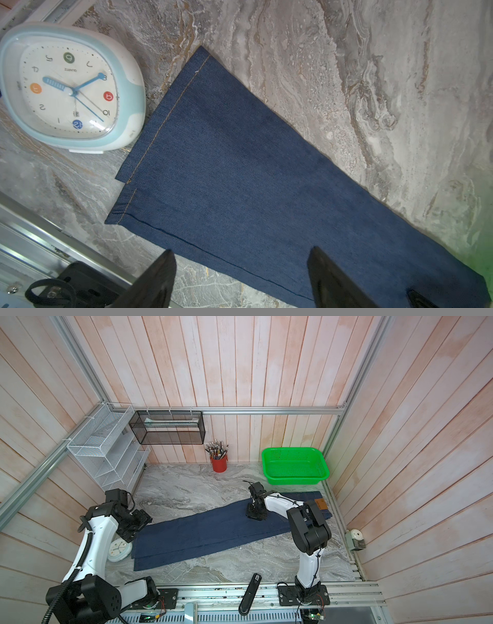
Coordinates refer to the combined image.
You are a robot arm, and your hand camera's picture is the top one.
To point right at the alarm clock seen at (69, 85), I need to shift 14.6 centimetres left and 7.4 centimetres up.
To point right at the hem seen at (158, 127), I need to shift 9.3 centimetres left and 3.0 centimetres up.
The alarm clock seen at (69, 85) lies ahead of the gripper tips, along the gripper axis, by 10.1 centimetres.
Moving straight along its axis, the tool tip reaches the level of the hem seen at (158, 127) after 13.0 centimetres.
